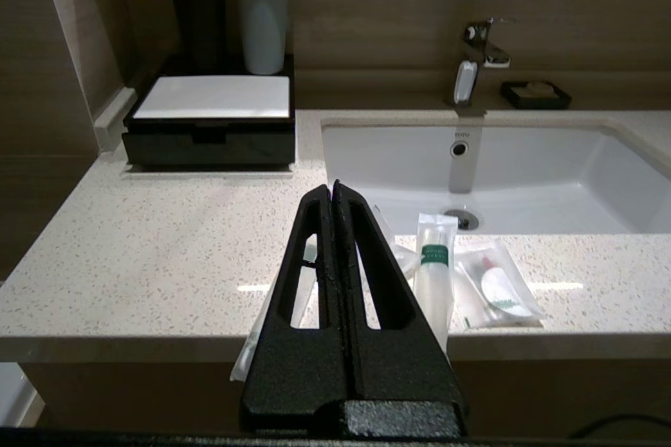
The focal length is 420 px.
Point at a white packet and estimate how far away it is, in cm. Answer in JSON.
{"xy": [498, 304], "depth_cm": 37.0}
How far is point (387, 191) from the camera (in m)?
0.786
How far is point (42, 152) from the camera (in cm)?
61.3
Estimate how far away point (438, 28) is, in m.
0.732
